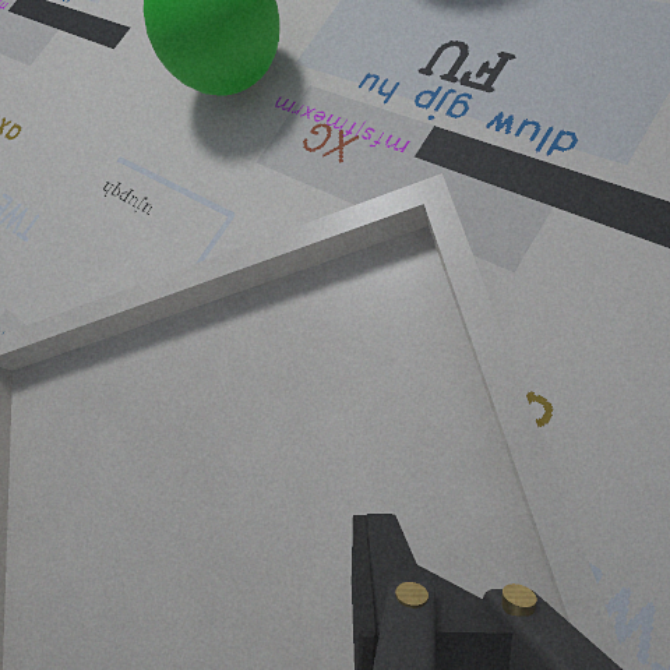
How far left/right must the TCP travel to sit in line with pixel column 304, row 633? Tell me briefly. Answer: Roughly 2.9 cm to the right for pixel column 304, row 633.
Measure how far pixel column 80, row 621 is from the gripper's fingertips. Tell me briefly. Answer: The gap is 7.0 cm.
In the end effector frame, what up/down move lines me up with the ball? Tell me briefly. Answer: Looks like 11.8 cm up.
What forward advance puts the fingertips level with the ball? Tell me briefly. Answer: Roughly 9.2 cm ahead of the tips.
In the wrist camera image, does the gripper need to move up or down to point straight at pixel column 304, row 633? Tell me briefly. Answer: Shift down.
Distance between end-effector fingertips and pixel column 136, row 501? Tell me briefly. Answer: roughly 5.7 cm
